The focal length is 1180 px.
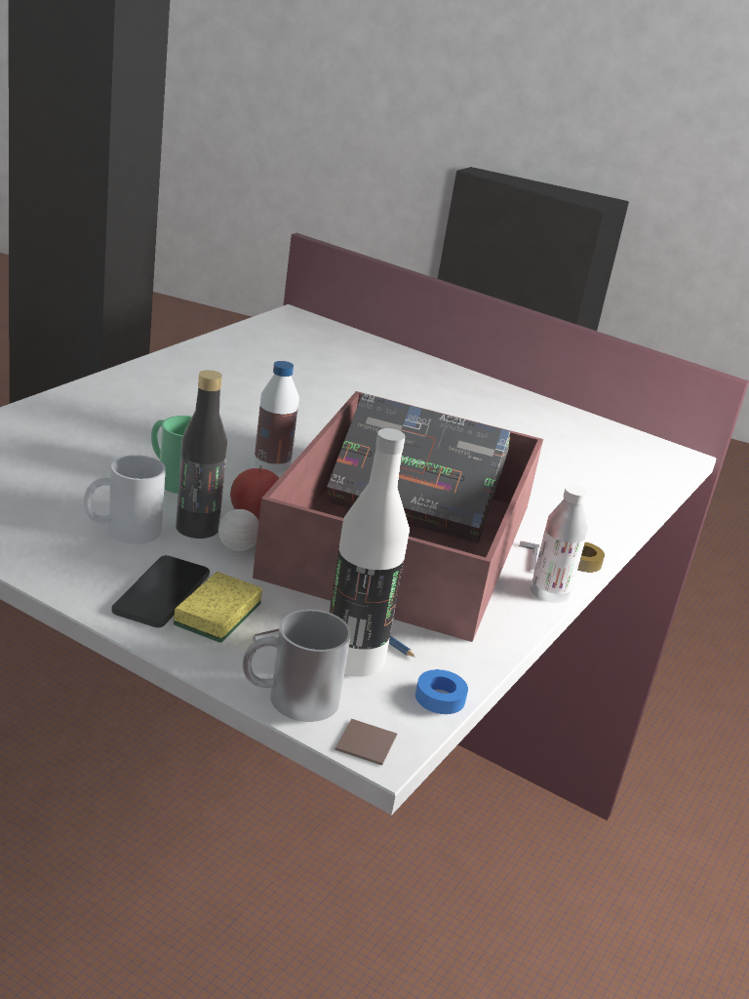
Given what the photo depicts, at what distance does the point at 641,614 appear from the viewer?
2303 millimetres

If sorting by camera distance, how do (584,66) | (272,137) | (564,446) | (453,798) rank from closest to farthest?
(564,446), (453,798), (584,66), (272,137)

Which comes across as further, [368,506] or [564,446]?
[564,446]

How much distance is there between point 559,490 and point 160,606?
2.430 ft

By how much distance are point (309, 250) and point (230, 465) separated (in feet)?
2.511

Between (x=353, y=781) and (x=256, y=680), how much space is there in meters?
0.159

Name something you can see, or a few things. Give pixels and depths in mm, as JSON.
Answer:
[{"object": "tile", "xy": [366, 741], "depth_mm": 1289}, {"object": "bottle", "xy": [277, 420], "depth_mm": 1776}]

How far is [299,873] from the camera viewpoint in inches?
89.12

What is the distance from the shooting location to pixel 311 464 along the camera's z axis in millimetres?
1662

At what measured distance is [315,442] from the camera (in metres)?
1.657

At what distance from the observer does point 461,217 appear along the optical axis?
4.320m

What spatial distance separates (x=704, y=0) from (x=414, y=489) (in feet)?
9.591

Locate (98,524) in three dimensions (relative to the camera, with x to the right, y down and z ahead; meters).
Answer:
(-0.376, 0.034, 1.611)

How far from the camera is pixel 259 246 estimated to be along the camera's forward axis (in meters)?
4.737

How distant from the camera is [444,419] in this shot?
173.8 centimetres

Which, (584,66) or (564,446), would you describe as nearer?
(564,446)

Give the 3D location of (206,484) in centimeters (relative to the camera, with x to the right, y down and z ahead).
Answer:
(-22.5, -2.0, 157.7)

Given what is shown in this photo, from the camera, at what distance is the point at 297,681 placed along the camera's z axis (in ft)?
4.217
